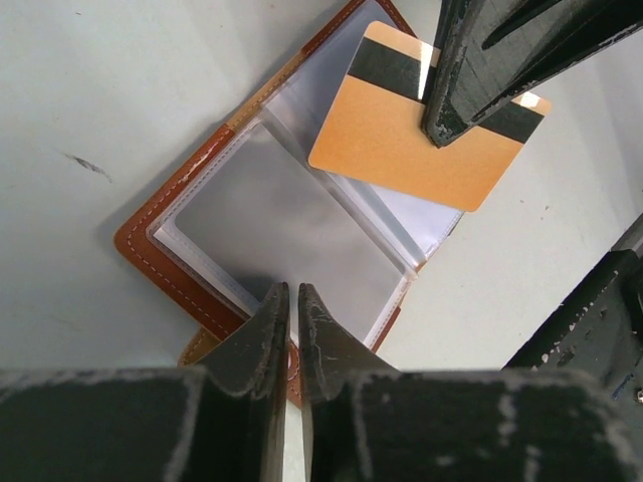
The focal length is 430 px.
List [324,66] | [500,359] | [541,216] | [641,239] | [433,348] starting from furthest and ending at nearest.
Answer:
[641,239] → [541,216] → [500,359] → [433,348] → [324,66]

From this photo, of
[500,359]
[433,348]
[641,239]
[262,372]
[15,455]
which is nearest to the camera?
[15,455]

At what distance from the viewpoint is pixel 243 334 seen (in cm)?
9.7

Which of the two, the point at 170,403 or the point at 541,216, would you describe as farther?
the point at 541,216

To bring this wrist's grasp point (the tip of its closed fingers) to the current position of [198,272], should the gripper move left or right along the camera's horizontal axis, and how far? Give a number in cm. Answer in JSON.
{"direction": "left", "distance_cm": 3.1}

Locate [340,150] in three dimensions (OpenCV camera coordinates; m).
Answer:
(0.007, -0.034, 0.162)

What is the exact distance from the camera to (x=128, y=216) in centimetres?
13.4

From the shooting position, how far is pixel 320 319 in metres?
0.109

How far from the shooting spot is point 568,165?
28.3cm

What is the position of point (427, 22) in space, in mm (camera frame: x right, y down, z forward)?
(53, -110, 220)

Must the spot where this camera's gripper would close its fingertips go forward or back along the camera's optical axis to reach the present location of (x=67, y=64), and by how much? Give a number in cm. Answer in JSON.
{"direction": "back", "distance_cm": 2.1}

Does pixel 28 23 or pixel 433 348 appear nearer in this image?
pixel 28 23

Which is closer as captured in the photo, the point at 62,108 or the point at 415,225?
the point at 62,108

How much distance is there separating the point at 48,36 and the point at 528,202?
0.244 m

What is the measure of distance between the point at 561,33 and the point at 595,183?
0.625 ft

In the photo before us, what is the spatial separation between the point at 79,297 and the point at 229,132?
7.4 centimetres

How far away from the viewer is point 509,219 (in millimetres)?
244

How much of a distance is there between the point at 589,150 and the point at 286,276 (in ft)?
0.824

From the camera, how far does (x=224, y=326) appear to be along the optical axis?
0.144 metres

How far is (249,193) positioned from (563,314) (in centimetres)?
21.4

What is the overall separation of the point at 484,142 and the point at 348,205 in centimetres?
5.9

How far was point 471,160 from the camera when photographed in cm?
17.5

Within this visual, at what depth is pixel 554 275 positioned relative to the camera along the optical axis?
0.264m

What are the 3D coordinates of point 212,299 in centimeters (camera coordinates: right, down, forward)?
(-3.7, 2.0, 14.2)

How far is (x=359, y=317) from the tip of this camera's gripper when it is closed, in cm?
3.6

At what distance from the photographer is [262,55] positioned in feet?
0.545

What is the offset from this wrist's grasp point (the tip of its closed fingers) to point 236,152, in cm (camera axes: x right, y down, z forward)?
(-2.0, -5.0, 0.3)
